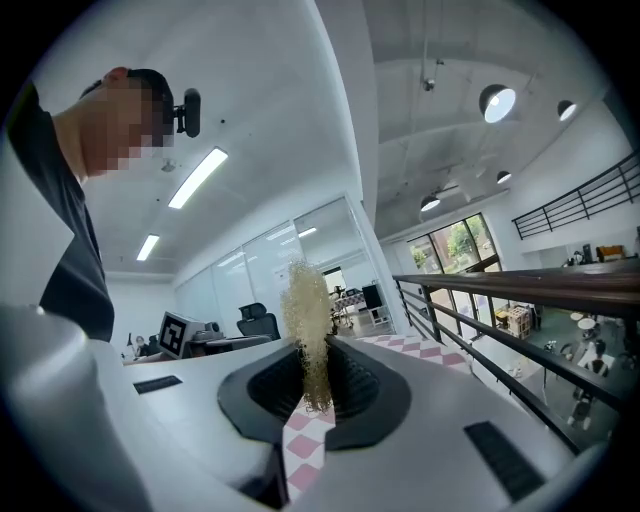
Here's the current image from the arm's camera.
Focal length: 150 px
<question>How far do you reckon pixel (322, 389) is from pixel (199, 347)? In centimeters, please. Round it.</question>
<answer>21 centimeters.</answer>
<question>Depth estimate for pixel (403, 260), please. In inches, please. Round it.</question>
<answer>185 inches.</answer>
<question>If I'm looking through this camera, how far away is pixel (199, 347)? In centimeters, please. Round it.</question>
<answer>17 centimeters.</answer>
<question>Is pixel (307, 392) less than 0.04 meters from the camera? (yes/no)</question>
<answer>No.</answer>
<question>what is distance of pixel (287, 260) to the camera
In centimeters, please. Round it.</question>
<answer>229 centimeters.</answer>
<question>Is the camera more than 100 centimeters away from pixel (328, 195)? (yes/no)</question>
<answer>Yes.</answer>
